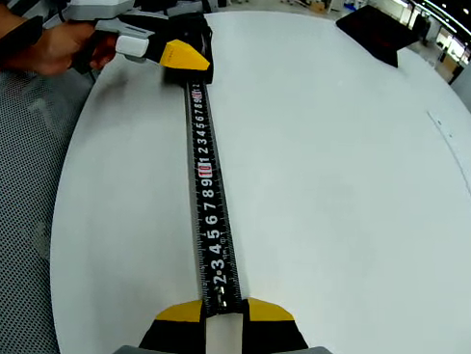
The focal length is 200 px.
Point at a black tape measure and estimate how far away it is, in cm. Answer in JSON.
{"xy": [221, 293], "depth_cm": 10.5}
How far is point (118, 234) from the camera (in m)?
0.147
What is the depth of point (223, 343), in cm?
11.2
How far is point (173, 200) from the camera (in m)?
0.156
